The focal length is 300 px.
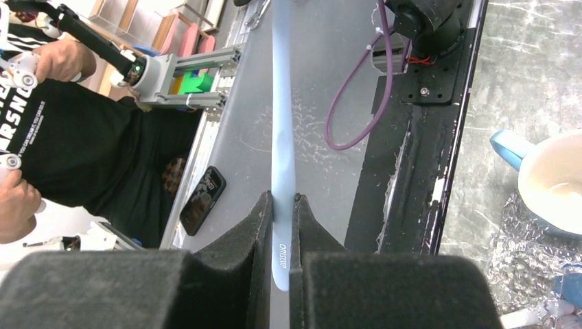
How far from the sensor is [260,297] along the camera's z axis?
0.074 metres

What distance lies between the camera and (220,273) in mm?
43

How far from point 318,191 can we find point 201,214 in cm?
28.7

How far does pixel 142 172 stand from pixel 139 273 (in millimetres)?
1064

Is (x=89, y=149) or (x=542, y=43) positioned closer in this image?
(x=542, y=43)

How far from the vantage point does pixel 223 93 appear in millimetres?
727

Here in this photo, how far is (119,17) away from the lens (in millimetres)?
1961

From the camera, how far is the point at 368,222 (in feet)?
1.393

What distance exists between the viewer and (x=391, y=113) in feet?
1.472

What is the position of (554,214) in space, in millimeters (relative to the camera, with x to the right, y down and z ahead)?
(201, 40, 229)

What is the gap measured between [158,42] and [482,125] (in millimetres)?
2343

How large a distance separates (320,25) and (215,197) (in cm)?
41.1

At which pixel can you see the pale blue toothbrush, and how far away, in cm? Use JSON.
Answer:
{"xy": [283, 137], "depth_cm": 12.8}

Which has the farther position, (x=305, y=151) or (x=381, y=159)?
(x=305, y=151)

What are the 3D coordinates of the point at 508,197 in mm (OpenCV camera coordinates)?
(245, 40, 340)

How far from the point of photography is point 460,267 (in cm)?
3.2

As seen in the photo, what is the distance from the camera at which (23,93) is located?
0.734 meters

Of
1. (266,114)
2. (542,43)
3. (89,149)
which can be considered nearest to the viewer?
(542,43)
